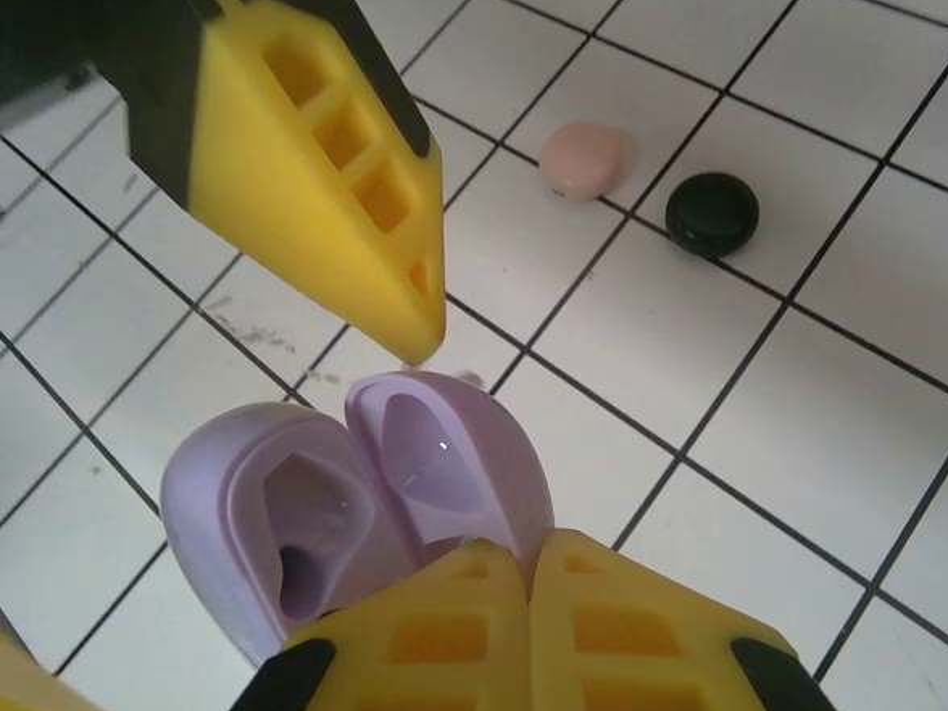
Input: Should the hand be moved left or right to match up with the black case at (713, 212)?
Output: Right
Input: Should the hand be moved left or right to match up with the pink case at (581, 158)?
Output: Right
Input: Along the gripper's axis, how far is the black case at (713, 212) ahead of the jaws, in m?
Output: 0.264 m
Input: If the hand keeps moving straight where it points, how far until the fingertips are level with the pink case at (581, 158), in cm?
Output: 30.6 cm
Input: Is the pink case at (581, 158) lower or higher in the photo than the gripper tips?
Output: Higher
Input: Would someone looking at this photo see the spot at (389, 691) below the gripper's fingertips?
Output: Yes
